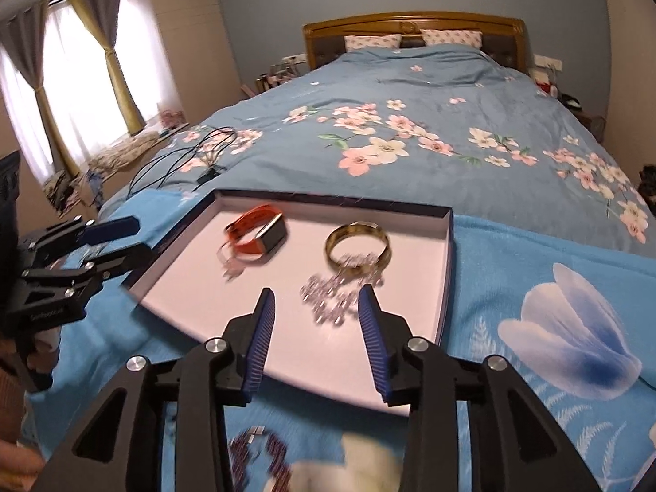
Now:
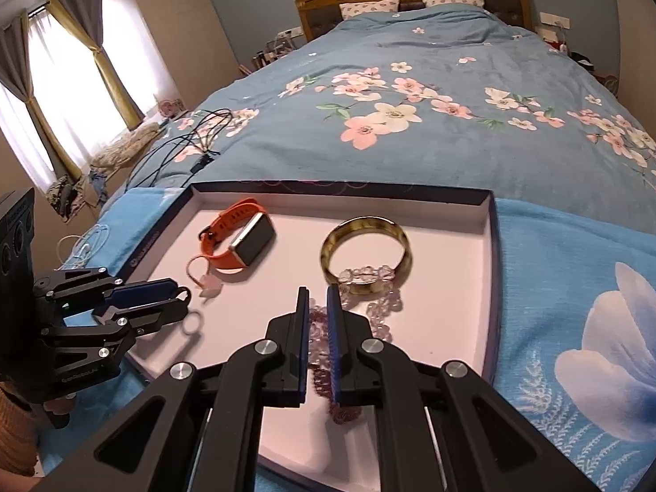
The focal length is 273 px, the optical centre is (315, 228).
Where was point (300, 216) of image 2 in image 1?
[308, 221]
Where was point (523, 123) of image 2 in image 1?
[498, 161]
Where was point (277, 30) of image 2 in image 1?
[282, 55]
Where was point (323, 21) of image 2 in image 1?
[327, 51]
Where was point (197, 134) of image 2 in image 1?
[203, 148]
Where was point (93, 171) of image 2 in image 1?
[91, 171]
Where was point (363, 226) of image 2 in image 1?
[356, 230]
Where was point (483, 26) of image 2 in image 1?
[478, 67]
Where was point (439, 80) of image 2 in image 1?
[429, 119]
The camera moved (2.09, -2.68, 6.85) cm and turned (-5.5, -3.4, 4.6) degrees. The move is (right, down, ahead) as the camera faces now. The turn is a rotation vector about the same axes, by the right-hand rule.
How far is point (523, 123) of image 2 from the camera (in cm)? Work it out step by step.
Same point in image 1: (498, 161)
Lens distortion: too large to triangulate
Estimated depth ~ 37.2 cm
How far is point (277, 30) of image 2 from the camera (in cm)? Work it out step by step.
Same point in image 1: (282, 55)
Lens distortion: too large to triangulate
Estimated depth ~ 201.5 cm
